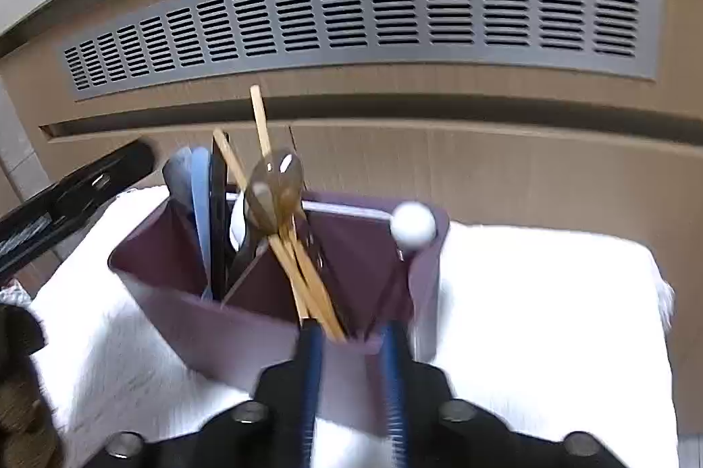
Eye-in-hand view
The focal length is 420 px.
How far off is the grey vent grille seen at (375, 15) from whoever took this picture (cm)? 25.9 centimetres
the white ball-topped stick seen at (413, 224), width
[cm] 2.2 centimetres
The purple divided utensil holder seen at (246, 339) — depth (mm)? 189 millimetres
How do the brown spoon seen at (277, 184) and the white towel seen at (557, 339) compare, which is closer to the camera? the brown spoon
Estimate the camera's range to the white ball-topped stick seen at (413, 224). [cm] 18.6 centimetres
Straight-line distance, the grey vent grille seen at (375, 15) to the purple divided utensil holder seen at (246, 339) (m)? 0.219 metres
